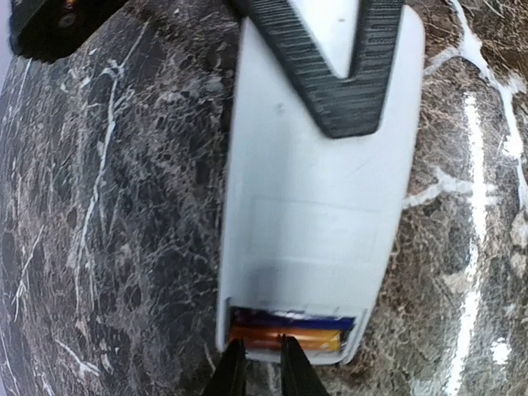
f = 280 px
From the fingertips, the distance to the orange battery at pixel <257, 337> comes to 5 mm.
